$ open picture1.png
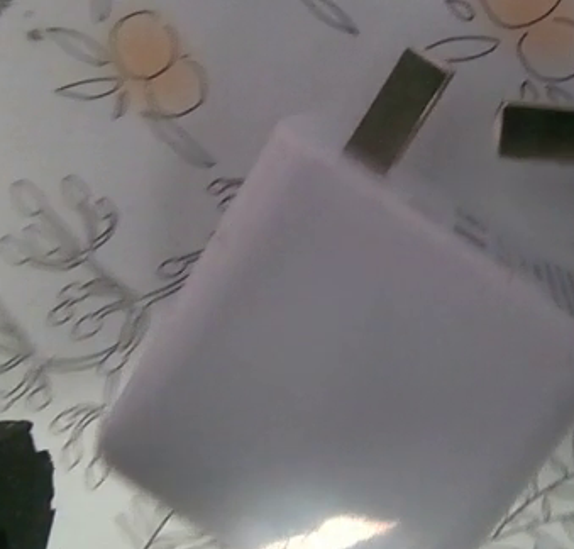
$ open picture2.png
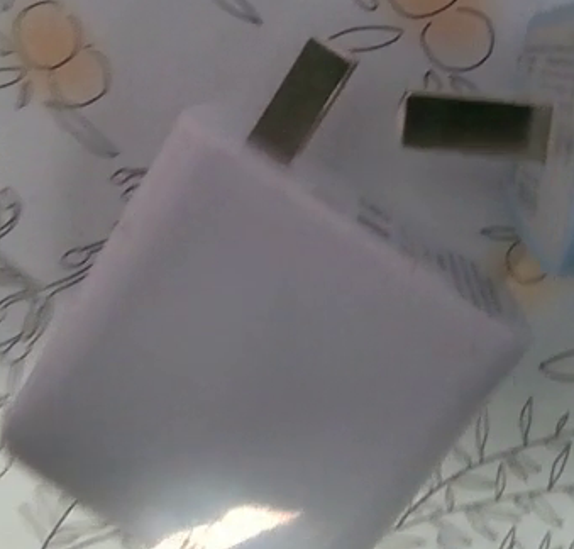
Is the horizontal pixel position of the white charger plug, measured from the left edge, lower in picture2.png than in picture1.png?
Yes.
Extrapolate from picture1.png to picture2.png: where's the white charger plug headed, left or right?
Left.
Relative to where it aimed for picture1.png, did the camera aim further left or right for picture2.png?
Right.
